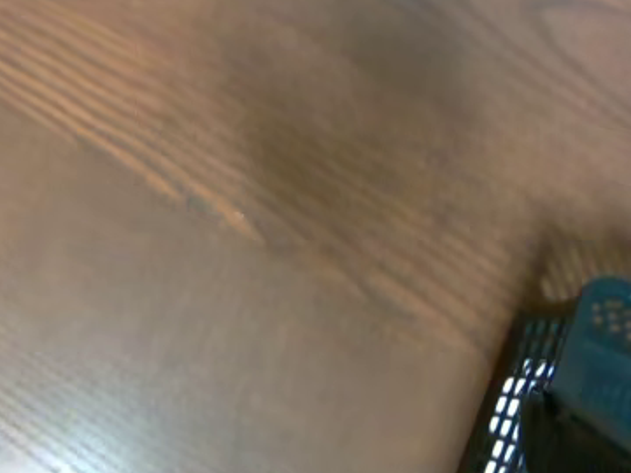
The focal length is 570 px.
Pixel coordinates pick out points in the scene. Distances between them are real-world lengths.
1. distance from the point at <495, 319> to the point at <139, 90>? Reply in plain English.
They're about 278 mm apart.
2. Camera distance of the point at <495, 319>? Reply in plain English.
Estimated at 386 mm.
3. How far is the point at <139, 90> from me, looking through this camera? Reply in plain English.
365 mm.
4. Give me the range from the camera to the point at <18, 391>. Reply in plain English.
It's 321 mm away.
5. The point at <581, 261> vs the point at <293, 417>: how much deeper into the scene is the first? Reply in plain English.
Something like 54 mm.
